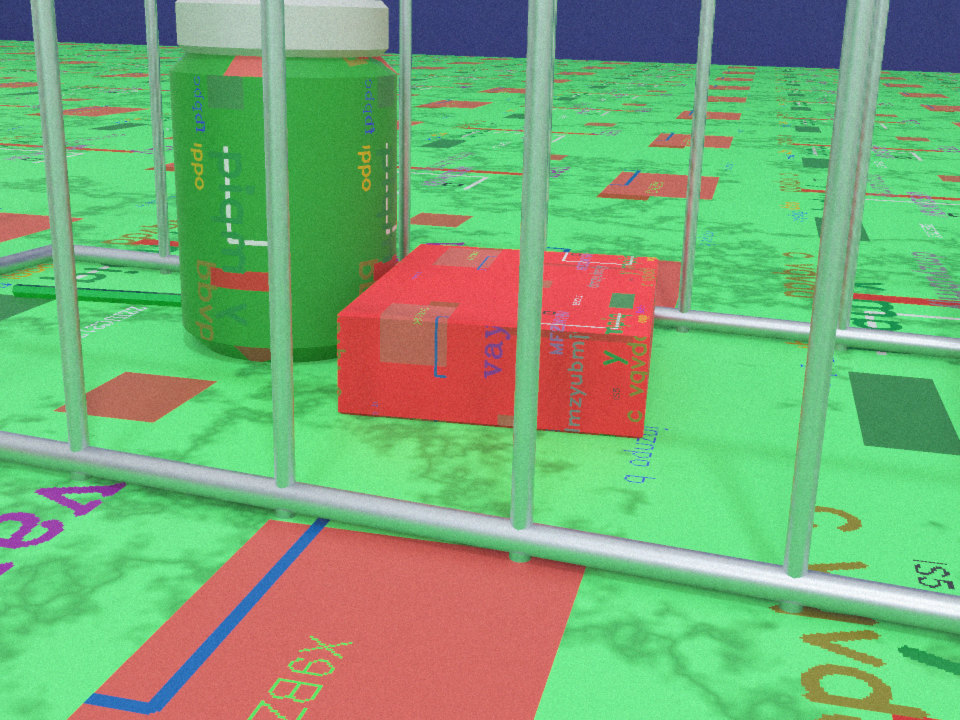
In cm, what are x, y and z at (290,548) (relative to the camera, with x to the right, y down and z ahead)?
(-3.5, 3.5, 21.2)

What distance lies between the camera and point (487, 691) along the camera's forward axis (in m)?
0.17

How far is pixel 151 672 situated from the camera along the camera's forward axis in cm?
17.1

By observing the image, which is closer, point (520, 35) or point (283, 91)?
point (283, 91)

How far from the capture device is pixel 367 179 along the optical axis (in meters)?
0.32

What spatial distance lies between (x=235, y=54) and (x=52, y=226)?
0.309ft

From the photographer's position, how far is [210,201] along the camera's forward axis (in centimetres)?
30.9

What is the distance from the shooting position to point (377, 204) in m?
0.32

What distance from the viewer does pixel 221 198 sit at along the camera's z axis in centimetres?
30.7

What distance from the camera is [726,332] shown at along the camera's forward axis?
1.184 ft

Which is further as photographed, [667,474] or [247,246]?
[247,246]

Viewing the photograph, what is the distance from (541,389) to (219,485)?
3.26 inches

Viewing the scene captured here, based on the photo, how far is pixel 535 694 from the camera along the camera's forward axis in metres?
0.17

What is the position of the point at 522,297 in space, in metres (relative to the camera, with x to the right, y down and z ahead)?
(0.007, -0.011, 0.195)

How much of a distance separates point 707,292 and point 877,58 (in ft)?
0.39

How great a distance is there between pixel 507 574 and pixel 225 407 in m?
0.11

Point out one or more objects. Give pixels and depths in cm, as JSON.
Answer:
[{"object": "box", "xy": [466, 340], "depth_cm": 27.1}]

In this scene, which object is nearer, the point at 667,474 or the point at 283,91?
the point at 283,91
